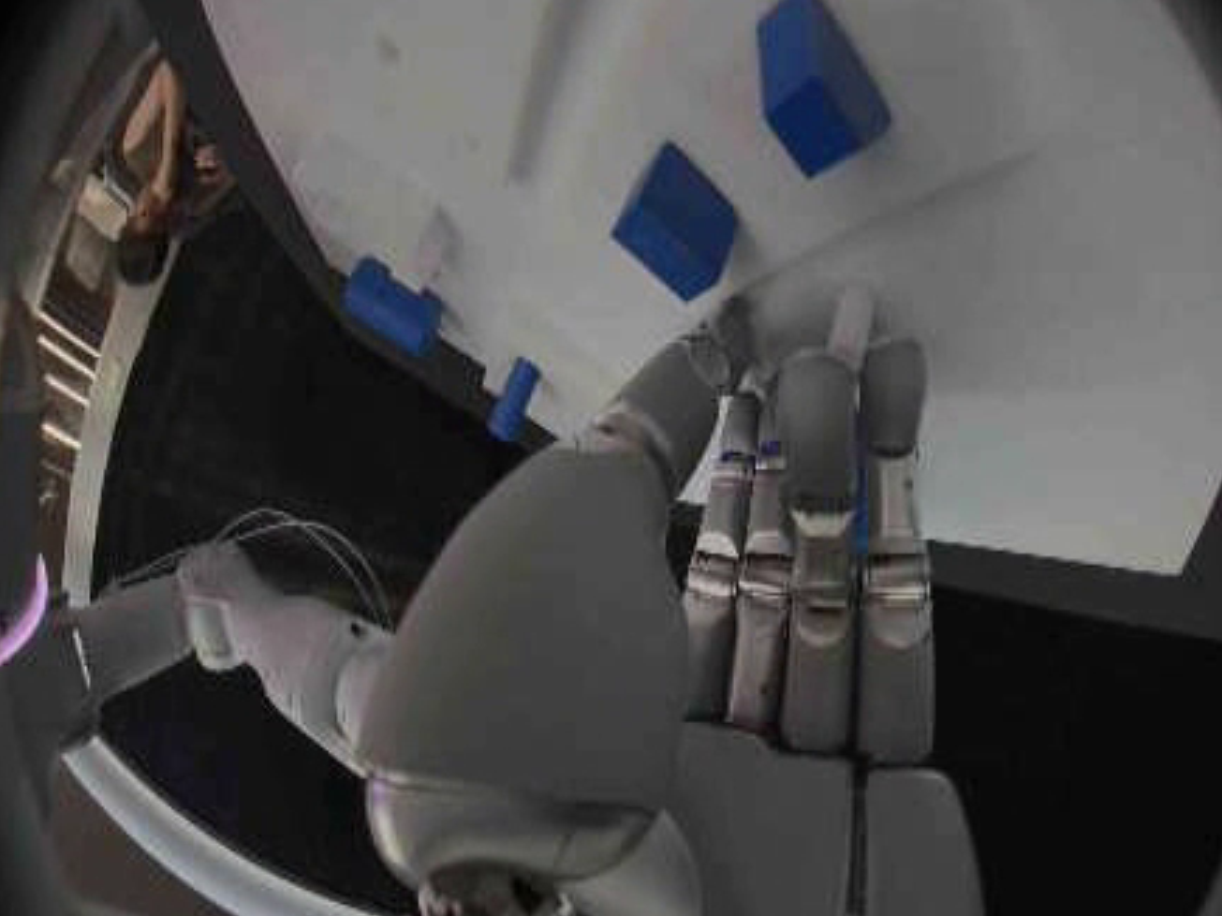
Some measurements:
- For a 4.5 centimetres opening, is the blue block at (672, 217) narrow enough? (yes/no)
- Yes.
